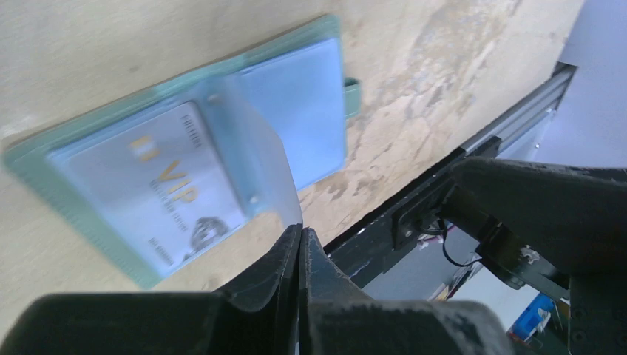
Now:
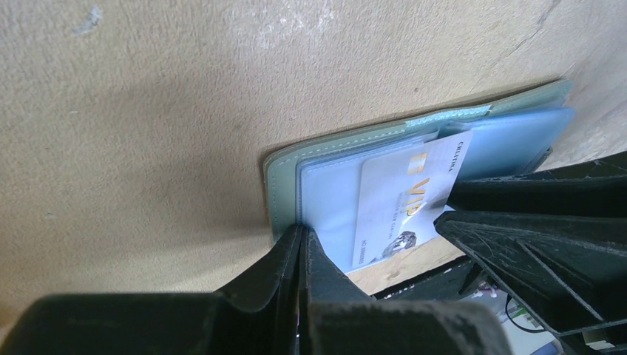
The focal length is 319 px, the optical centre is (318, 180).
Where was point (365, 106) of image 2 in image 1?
[82, 99]
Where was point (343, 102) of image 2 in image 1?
[46, 101]
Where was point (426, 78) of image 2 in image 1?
[135, 55]
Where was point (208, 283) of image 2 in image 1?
hidden
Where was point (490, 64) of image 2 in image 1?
[210, 25]
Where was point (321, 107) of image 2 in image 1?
[19, 111]
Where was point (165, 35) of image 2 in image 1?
out of view
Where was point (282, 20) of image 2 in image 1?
out of view
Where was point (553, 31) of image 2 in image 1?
out of view
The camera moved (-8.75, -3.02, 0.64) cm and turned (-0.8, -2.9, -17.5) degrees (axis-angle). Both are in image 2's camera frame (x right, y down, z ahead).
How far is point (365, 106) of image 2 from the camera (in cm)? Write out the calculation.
In image 1: (82, 99)
Lens distortion: small
Corrected for the turn = (82, 99) rotated by (0.8, 2.9, 17.5) degrees = (139, 34)
Parallax in x = 139 − 365 = -226 px
Pixels from centre = 139 − 318 = -179 px
Depth = (focal length × move right − pixels from centre × move ahead) ÷ parallax = (319 × (-8.75) − (-179) × 0.64) ÷ (-226) = (-2791.25 − (-114.56)) ÷ (-226) = -2676.69 ÷ (-226) = 11.8 cm
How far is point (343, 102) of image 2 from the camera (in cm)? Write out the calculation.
In image 1: (46, 101)
Lens distortion: small
Corrected for the turn = (46, 101) rotated by (0.8, 2.9, 17.5) degrees = (106, 26)
Parallax in x = 106 − 343 = -237 px
Pixels from centre = 106 − 318 = -212 px
Depth = (focal length × move right − pixels from centre × move ahead) ÷ parallax = (319 × (-8.75) − (-212) × 0.64) ÷ (-237) = (-2791.25 − (-135.68)) ÷ (-237) = -2655.57 ÷ (-237) = 11.2 cm
